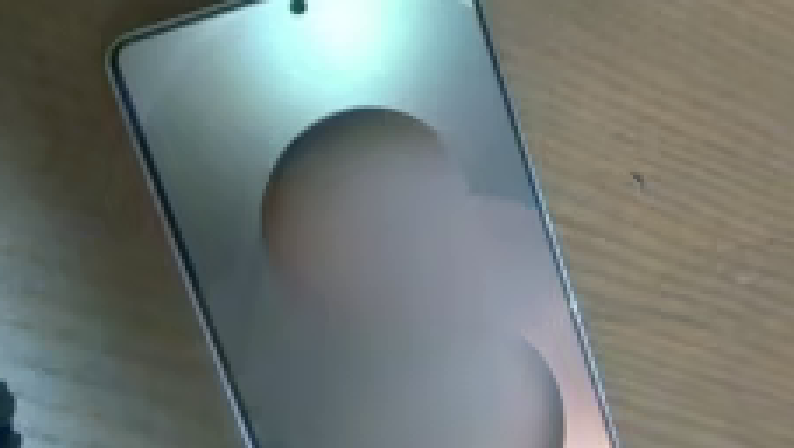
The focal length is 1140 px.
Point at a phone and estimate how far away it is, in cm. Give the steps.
Pixel: (320, 113)
Edges: (226, 389), (566, 280)
Span in pixels = √((566 - 226)² + (389 - 280)²) = 357 px
True span ≈ 7.7 cm
Distance from the camera = focal length · true span / span in pixels = 1140 · 7.7 / 357 = 24.6 cm
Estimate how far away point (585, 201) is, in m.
0.28
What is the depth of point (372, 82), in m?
0.24
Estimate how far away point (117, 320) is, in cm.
22.5
